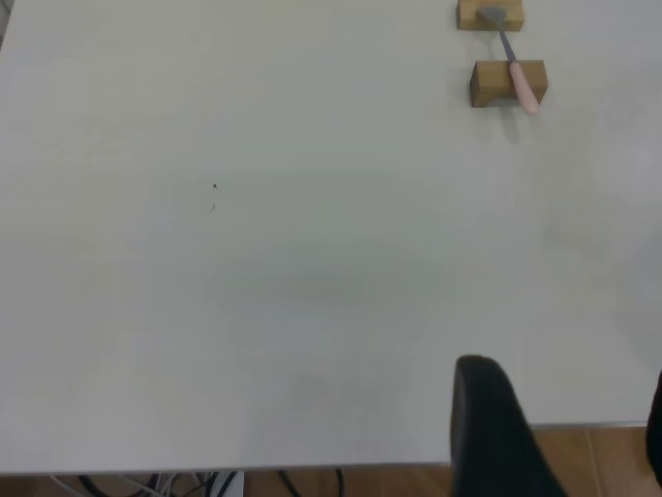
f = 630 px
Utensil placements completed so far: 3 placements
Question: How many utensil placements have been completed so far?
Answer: 3 placements

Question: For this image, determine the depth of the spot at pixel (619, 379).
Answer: Approx. 470 mm.

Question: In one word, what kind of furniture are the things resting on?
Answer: Table

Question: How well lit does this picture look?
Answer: Fairly evenly, with soft shadows

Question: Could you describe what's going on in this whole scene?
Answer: A mostly bare white tabletop is seen from above, with a pink-handled utensil resting across two wooden blocks near the top right. Dark gripper fingers poke in at the lower right, and cables and a brown floor show past the table's near edge.

